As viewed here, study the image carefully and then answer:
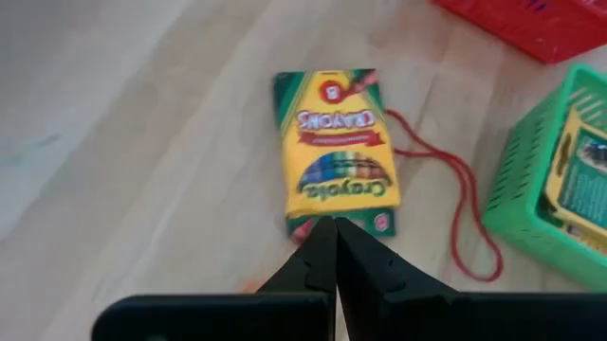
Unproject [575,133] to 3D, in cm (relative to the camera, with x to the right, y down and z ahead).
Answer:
(17.3, -2.6, 19.5)

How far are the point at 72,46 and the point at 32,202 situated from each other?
0.339ft

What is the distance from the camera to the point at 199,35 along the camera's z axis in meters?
0.215

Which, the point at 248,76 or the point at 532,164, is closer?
the point at 532,164

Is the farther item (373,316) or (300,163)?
(300,163)

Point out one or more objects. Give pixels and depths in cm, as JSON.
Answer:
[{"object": "crayon box", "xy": [337, 147], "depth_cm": 19.3}]

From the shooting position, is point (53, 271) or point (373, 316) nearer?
point (373, 316)

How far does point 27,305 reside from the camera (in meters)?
0.156

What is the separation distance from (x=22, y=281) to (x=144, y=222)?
2.53 inches

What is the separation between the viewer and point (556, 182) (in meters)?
0.183

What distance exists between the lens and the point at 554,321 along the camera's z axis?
0.036 meters

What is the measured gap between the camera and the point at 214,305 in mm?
35

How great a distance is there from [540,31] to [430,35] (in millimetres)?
78

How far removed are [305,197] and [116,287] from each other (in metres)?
0.114

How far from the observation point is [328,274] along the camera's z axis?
0.217 feet

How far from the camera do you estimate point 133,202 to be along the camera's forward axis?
0.583 ft

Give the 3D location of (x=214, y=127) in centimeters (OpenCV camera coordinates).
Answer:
(-5.9, -3.0, 19.8)

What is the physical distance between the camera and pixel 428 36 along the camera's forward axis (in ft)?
0.804
